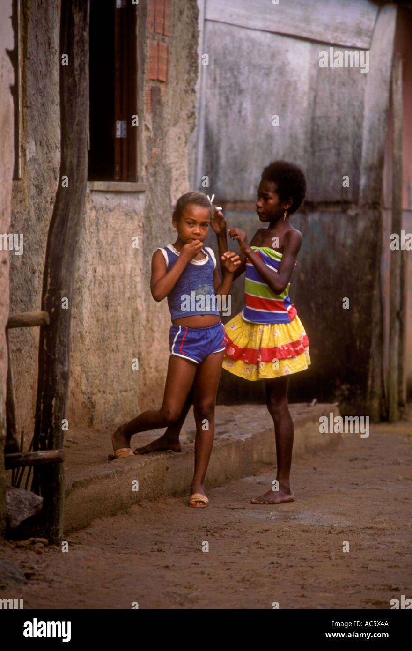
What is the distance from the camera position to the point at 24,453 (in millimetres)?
3447

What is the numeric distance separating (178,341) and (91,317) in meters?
1.22

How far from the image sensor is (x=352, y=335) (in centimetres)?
720

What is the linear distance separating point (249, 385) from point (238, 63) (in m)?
2.75

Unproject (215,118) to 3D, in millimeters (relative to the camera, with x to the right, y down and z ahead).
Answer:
(81, -1752, 7004)

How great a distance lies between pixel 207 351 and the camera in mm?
4242

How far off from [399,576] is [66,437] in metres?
2.38

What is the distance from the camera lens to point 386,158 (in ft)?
23.6

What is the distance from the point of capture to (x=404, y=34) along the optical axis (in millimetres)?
7254

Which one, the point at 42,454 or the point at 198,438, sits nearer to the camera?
the point at 42,454

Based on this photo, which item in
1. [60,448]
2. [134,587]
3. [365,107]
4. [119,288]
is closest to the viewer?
[134,587]

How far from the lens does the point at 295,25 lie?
22.8 ft

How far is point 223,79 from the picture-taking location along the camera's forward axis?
695cm

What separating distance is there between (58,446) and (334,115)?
4.49 meters

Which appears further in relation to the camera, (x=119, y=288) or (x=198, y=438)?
(x=119, y=288)

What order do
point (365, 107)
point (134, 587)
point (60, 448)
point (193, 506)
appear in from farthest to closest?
point (365, 107) > point (193, 506) > point (60, 448) > point (134, 587)

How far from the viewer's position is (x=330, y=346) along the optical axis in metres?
7.25

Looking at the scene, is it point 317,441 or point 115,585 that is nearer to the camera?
point 115,585

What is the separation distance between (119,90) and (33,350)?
2091mm

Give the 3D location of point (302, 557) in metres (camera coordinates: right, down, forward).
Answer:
(0.41, 0.98, 3.50)

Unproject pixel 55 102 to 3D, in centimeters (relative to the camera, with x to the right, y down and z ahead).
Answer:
(-89, -131, 487)

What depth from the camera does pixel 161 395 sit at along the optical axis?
6035 mm
